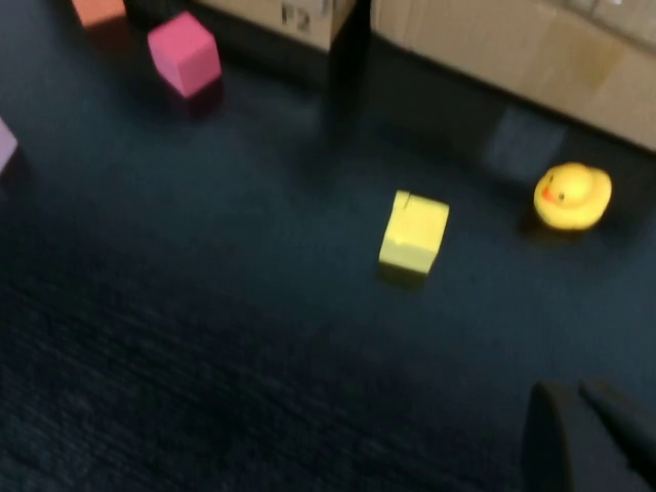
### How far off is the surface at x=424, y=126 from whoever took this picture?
47.5 cm.

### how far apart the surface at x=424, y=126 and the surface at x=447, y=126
1.7 cm.

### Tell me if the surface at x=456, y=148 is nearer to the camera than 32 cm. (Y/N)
N.

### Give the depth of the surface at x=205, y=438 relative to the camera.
37.5 cm.

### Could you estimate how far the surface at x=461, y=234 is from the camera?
43.8 cm.

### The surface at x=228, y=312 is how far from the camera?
40.6 cm.

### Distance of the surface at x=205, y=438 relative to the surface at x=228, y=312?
8.0 cm.

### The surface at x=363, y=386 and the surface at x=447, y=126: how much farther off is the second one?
8.5 cm.

